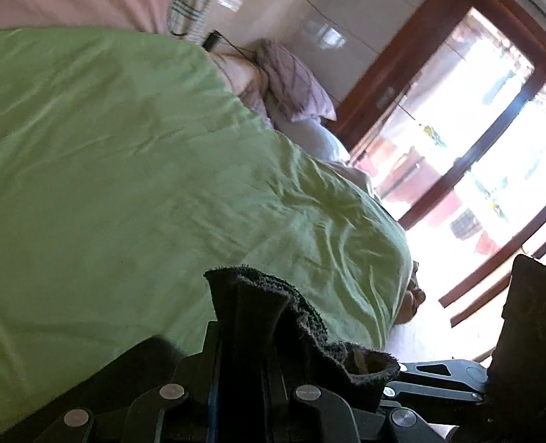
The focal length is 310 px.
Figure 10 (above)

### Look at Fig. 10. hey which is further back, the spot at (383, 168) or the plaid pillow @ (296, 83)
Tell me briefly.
The spot at (383, 168) is farther.

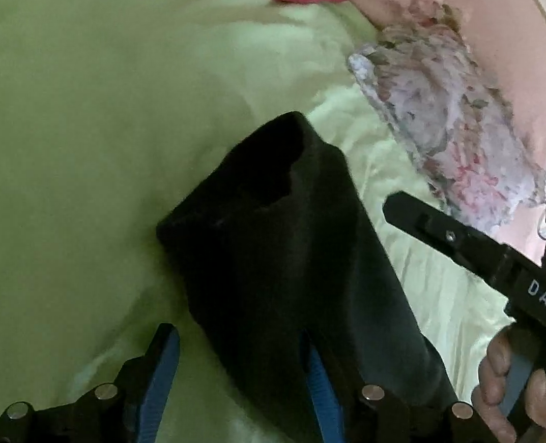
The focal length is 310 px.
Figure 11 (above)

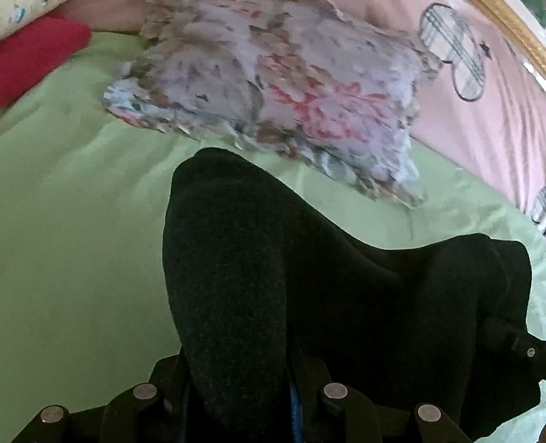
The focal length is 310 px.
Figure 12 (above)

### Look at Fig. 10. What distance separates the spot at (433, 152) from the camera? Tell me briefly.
Depth: 1.81 m.

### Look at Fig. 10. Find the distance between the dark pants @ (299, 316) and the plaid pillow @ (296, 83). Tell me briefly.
They're about 1.45 m apart.

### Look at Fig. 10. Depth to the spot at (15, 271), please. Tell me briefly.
The depth is 0.18 m.

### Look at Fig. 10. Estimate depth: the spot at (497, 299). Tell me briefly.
1.75 m from the camera.

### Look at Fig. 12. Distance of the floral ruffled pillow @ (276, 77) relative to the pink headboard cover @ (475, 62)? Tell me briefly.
~0.44 m

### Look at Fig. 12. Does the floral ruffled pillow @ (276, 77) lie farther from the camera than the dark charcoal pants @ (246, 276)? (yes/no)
yes

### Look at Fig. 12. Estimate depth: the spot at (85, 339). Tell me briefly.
0.16 m from the camera.

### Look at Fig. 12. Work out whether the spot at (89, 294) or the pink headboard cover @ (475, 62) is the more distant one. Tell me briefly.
The pink headboard cover @ (475, 62) is the more distant one.

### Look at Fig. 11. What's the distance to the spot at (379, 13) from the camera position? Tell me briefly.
It's about 0.46 m away.

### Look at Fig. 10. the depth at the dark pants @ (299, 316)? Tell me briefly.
It's 0.10 m away.

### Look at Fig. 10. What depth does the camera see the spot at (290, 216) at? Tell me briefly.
0.45 m from the camera.

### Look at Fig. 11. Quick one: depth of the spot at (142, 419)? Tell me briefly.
Roughly 0.06 m from the viewpoint.

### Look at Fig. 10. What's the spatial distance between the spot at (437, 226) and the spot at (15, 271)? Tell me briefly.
Best guess: 2.18 m.

